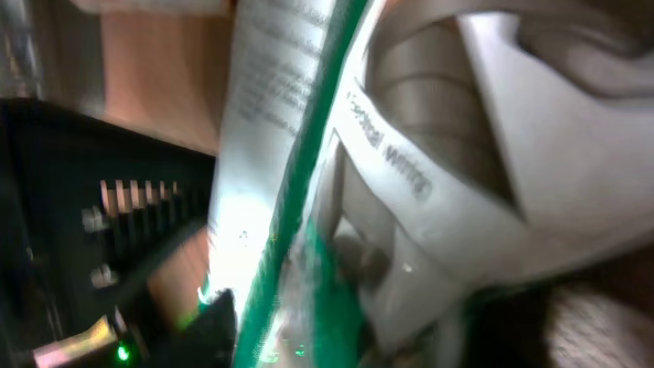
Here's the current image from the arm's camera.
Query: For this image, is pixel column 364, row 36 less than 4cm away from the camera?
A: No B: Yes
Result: A
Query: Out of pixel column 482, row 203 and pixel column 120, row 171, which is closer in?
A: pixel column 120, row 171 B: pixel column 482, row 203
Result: B
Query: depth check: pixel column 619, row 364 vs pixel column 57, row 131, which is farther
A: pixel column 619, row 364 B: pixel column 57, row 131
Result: B
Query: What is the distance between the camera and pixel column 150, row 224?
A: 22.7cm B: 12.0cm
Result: B
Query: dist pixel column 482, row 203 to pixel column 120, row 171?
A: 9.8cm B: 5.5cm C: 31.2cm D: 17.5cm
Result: A
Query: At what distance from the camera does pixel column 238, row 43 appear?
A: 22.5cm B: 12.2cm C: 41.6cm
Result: B
